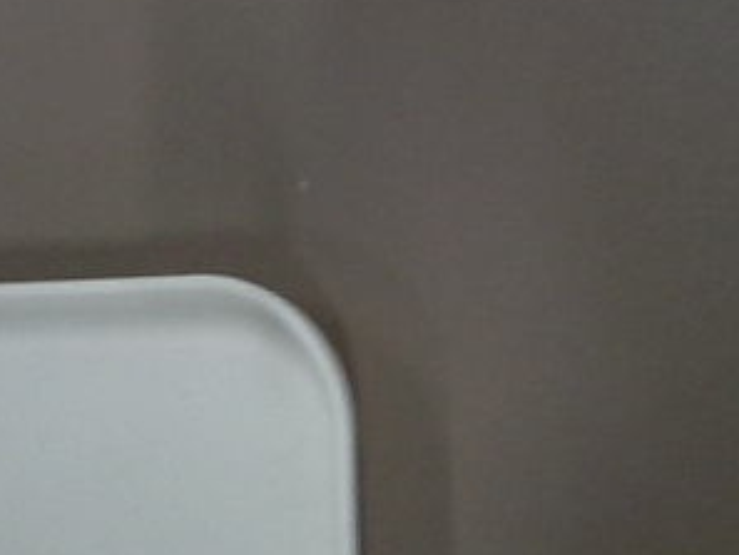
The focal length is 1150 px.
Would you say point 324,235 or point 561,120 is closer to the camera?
point 561,120

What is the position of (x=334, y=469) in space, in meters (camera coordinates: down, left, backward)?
(0.042, 0.008, -0.259)

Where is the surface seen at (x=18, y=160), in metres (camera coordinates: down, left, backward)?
(-0.030, 0.089, -0.296)

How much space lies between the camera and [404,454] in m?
0.26

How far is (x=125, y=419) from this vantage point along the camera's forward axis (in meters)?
0.28

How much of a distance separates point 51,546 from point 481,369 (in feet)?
0.39

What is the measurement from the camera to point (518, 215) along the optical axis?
24.6 cm

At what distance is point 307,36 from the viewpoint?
0.869ft

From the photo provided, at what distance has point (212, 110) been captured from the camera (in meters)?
0.27

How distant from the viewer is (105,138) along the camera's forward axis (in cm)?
28.5

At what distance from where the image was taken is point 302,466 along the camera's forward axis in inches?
10.35

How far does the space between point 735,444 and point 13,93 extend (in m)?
0.19

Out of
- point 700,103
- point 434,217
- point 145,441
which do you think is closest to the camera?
point 700,103

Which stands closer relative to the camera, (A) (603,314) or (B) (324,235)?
(A) (603,314)

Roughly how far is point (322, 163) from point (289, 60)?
0.03 m

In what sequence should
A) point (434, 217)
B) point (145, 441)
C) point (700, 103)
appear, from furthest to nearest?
point (145, 441)
point (434, 217)
point (700, 103)

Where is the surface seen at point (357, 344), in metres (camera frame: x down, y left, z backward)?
(0.015, 0.003, -0.260)

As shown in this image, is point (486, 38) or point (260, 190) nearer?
point (486, 38)

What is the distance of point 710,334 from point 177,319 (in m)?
0.12

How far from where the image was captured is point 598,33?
9.42 inches

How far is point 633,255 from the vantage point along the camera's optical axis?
0.779 feet

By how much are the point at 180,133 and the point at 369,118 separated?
0.05 meters

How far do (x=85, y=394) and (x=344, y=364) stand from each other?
2.67 inches
